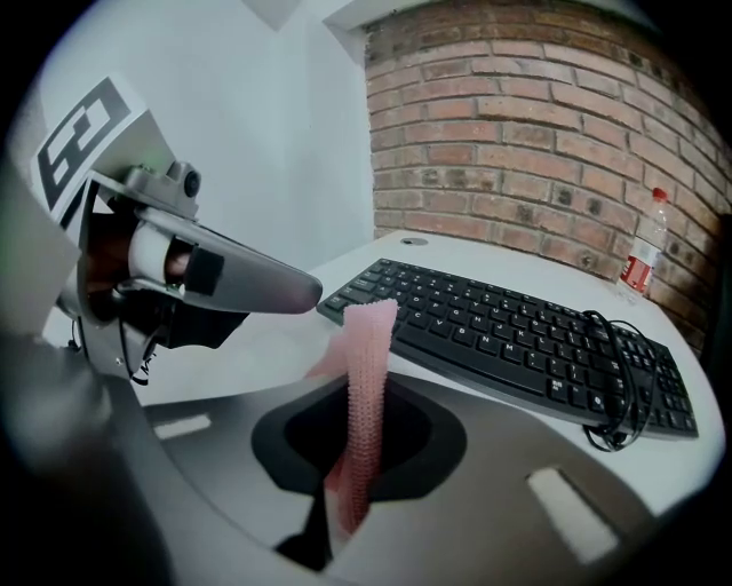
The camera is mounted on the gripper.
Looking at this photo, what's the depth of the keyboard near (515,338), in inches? 4.3 inches
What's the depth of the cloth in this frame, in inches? 3.3 inches
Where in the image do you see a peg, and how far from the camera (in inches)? I'd need a view that shows the peg, and this one doesn't.
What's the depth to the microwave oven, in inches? I can't find the microwave oven in this picture.
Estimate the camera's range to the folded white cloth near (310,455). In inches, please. This photo doesn't show any folded white cloth.
